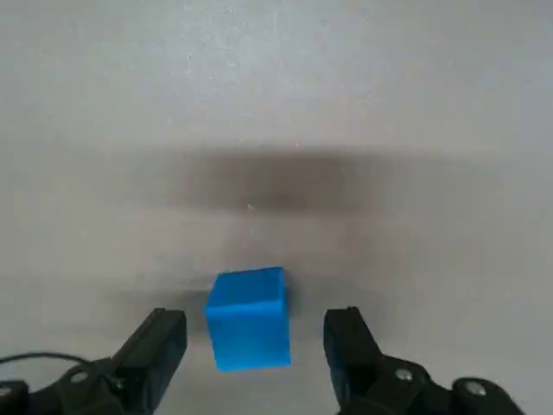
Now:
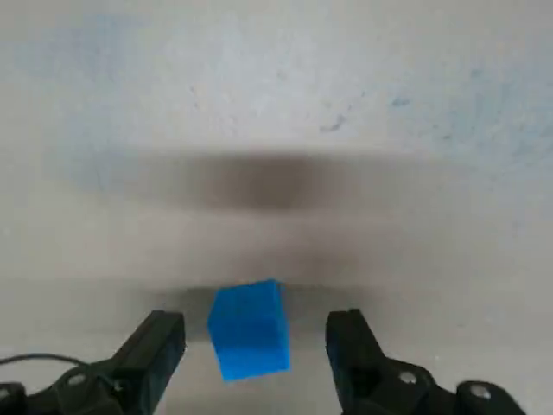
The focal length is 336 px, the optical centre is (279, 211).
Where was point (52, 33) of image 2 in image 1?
out of view
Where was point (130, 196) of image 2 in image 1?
out of view
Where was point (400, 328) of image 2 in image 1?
[196, 164]
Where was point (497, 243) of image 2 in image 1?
[303, 46]
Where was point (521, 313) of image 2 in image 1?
[346, 147]
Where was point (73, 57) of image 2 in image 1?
out of view
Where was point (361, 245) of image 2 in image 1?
[130, 47]
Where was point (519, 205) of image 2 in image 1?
out of view
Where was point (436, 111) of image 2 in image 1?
out of view
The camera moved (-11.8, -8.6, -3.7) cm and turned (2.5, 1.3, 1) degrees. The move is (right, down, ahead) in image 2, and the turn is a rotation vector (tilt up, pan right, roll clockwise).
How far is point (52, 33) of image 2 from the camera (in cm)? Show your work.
Same point in image 1: out of view, so can't triangulate
Estimated depth ≈ 16.1 cm
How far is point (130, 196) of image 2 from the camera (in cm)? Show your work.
Same point in image 1: out of view, so can't triangulate
Estimated depth ≈ 18.0 cm
